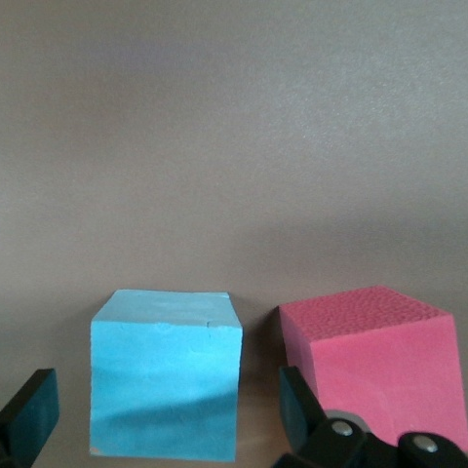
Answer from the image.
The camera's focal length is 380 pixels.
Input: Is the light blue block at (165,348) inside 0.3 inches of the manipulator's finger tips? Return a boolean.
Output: False
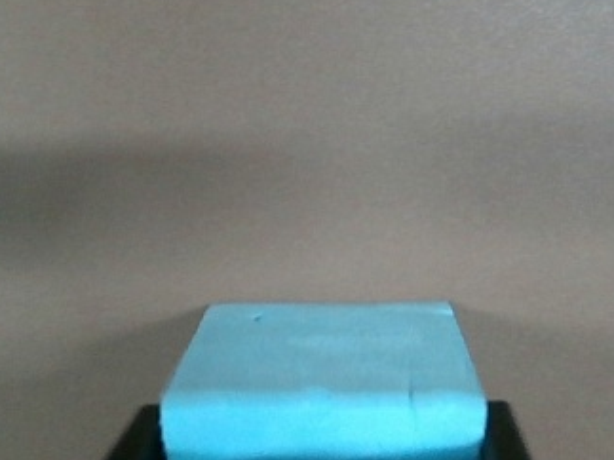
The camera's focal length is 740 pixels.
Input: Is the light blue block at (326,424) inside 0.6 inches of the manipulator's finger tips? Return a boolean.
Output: False
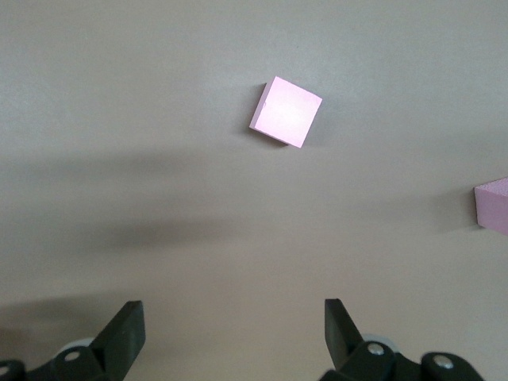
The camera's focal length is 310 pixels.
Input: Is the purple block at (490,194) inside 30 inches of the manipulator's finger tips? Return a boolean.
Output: True
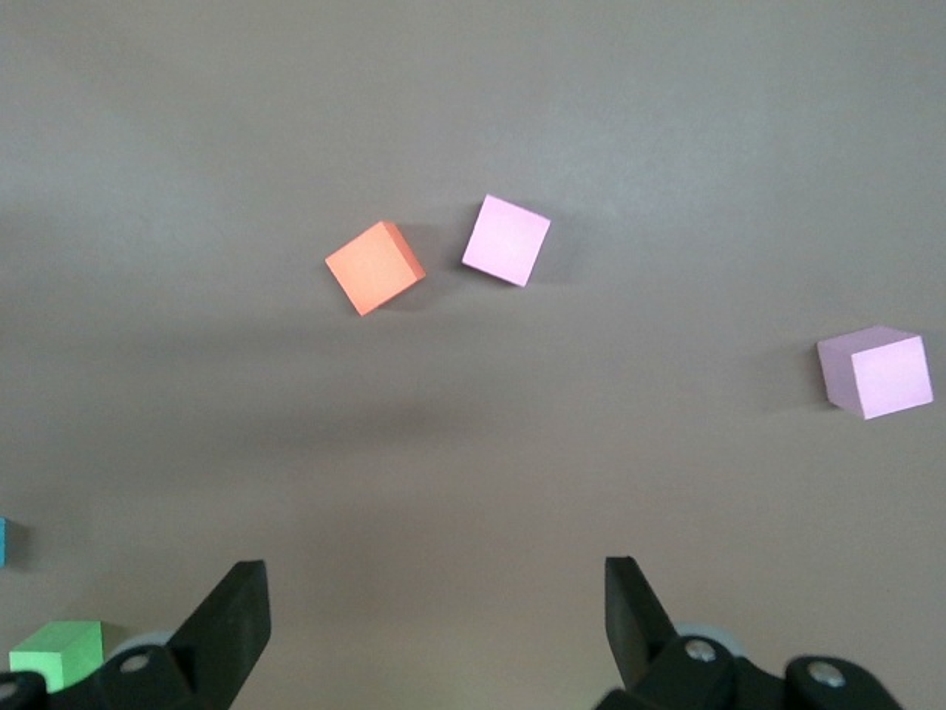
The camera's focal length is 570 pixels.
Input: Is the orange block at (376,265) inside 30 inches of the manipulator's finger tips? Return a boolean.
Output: True
